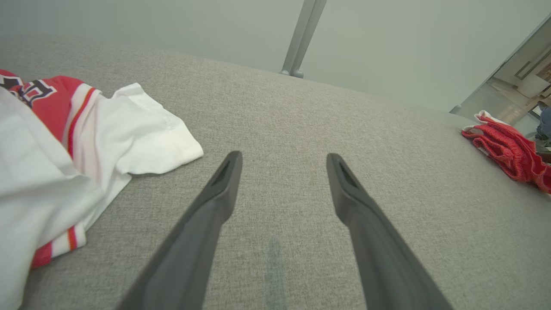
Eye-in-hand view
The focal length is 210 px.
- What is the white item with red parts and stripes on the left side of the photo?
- It is a piece of clothing that looks like a sports jersey.
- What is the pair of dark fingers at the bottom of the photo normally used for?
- Gripping and picking up objects
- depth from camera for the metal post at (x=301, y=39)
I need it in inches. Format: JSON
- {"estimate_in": 24.2}
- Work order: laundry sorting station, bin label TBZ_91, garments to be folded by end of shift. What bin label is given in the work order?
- The bin label given in the work order is TBZ_91.
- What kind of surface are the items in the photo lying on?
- They are lying on a flat grey surface that looks like woven fabric.
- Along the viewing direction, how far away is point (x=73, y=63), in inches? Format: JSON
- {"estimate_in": 8.9}
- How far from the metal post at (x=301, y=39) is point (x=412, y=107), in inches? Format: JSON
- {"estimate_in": 14.3}
